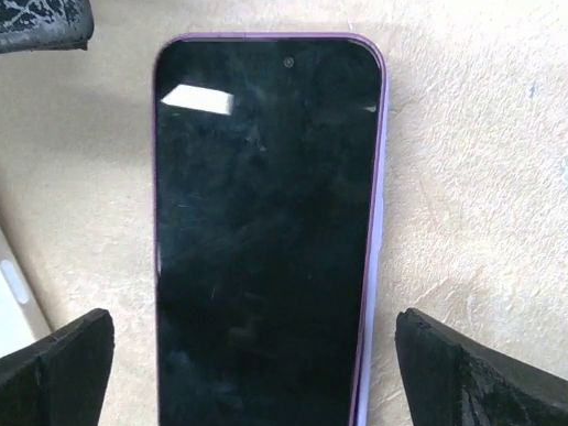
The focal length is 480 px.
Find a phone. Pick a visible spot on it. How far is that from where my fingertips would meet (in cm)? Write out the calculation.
Where the fingertips would meet: at (254, 318), depth ~ 15.0 cm
Phone: at (272, 99), depth ~ 14.1 cm
Ahead = object depth - fingertip depth = 14.1 - 15.0 = -0.9 cm
Right of the fingertips ~ 0.5 cm
Down from the fingertips ~ -6.6 cm
Total distance = sqrt(ahead**2 + right**2 + down**2) = sqrt((-0.9)**2 + 0.5**2 + (-6.6)**2) = 6.7 cm
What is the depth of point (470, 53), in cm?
14.8
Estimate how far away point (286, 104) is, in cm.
14.1
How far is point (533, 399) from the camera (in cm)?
8.0
